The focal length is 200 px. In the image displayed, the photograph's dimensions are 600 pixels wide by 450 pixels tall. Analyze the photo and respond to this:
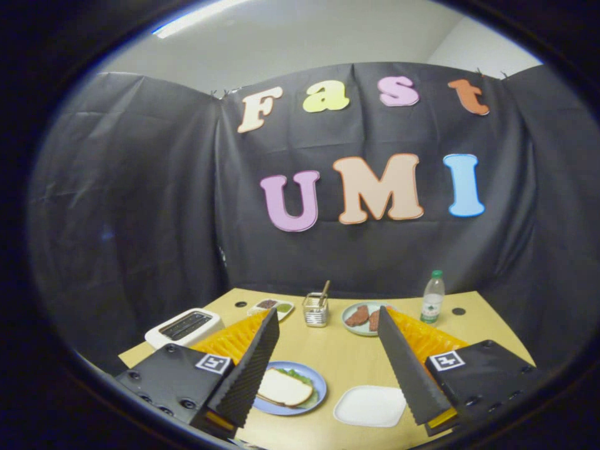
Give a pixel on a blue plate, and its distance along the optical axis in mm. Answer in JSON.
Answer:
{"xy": [316, 383], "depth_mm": 325}

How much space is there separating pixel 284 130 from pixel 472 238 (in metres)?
1.02

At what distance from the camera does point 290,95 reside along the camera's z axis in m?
0.87

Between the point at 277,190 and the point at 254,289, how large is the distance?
64.8 cm

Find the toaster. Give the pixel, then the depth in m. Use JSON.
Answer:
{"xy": [184, 327], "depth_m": 0.374}

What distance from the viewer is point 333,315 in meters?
0.66

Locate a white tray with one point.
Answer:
(369, 406)

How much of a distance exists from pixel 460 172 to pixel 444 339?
0.83 m

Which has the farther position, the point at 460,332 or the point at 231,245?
the point at 231,245

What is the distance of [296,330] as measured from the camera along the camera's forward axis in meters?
0.58

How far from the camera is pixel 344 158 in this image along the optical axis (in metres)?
0.80

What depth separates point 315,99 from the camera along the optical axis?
0.82 m

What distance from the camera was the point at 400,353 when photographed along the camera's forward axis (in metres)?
0.08

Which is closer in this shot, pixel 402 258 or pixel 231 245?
pixel 402 258

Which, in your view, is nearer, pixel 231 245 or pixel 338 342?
pixel 338 342

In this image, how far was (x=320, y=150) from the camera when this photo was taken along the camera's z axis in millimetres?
842

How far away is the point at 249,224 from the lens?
1069 mm

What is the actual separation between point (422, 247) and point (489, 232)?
31.5cm

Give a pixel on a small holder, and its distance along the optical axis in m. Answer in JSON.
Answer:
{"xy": [316, 309], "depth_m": 0.609}

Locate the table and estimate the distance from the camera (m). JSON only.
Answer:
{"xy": [339, 355], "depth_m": 0.433}

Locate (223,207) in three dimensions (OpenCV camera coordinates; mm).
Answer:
(-438, -113, 1108)

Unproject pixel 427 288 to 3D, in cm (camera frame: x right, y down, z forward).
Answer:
(35.5, 20.7, 47.1)

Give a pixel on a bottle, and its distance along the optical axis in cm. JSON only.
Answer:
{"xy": [432, 297], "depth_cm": 45.0}
